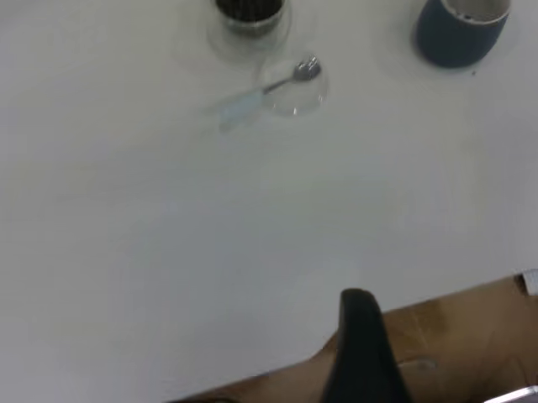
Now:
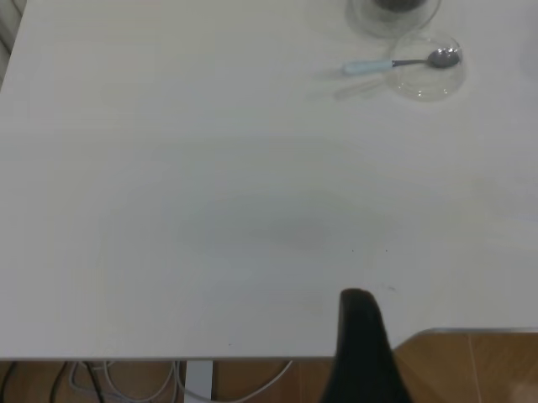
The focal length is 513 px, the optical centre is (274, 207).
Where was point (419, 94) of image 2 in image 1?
[294, 112]
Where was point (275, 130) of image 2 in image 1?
[172, 178]
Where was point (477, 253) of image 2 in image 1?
[370, 247]
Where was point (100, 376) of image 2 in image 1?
hidden
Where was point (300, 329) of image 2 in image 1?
[241, 357]
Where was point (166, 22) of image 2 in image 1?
[34, 90]
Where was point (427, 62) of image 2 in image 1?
[293, 80]
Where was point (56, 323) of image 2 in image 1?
out of view
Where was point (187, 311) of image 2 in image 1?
[139, 371]
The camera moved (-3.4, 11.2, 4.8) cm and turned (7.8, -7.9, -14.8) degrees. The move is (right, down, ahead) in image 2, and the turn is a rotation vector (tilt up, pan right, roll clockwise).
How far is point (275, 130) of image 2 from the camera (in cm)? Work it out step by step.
Match in image 1: (172, 178)
Lens distortion: small
With the camera's turn undone = (172, 178) rotated by (-7.8, 7.9, 14.8) degrees = (245, 232)
Parallax in y = 232 - 130 = 102 px
Pixels from centre = 232 - 207 = 25 px
Depth = (focal length * move down - pixels from centre * move ahead) / parallax = (513 * 11.2 - 25 * 4.8) / 102 = (5745.6 - 120) / 102 = 5625.6 / 102 = 55.2 cm
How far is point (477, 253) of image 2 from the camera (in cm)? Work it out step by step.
Match in image 1: (370, 247)
Lens distortion: small
With the camera's turn undone = (370, 247) rotated by (-7.8, 7.9, 14.8) degrees = (424, 355)
Parallax in y = 355 - 253 = 102 px
Pixels from centre = 355 - 207 = 148 px
Depth = (focal length * move down - pixels from centre * move ahead) / parallax = (513 * 11.2 - 148 * 4.8) / 102 = (5745.6 - 710.4) / 102 = 5035.2 / 102 = 49.4 cm
